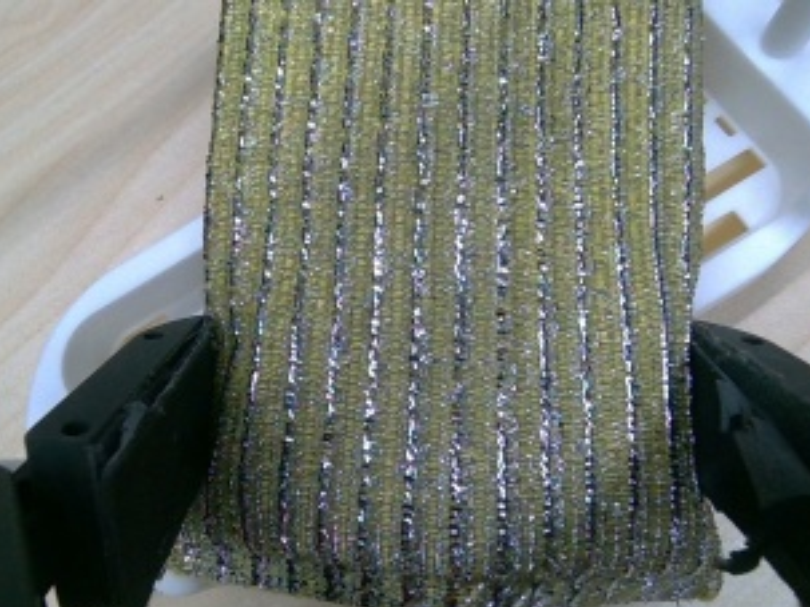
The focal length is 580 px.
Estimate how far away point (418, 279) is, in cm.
8.8
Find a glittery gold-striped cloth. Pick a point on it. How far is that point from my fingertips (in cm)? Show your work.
Where the fingertips would meet: pixel (440, 359), depth ≈ 11.4 cm
Glittery gold-striped cloth: pixel (455, 204), depth ≈ 8.9 cm
Ahead = object depth - fingertip depth = 8.9 - 11.4 = -2.5 cm
Right of the fingertips ≈ 0.0 cm
Down from the fingertips ≈ -2.5 cm
Total distance = √(ahead² + right² + down²) = √((-2.5)² + 0.0² + (-2.5)²) = 3.5 cm
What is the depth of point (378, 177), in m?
0.090
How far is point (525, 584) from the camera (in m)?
0.083
